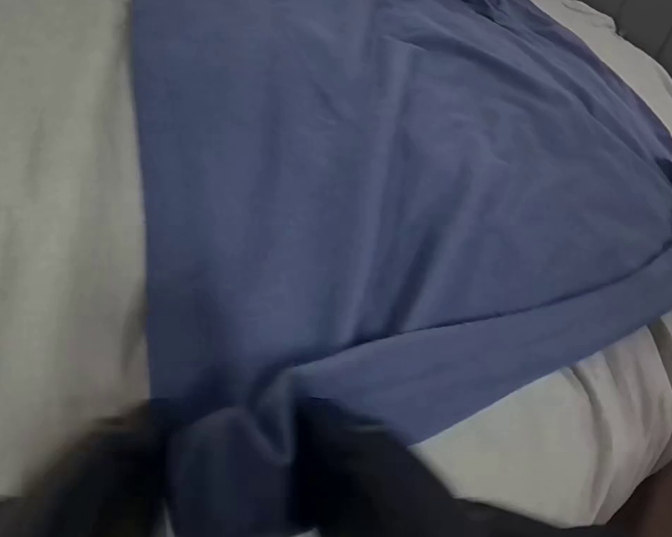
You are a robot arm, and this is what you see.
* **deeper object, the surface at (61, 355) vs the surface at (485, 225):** The surface at (485, 225)
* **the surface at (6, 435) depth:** 0.085 metres
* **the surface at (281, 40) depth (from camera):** 0.242 metres
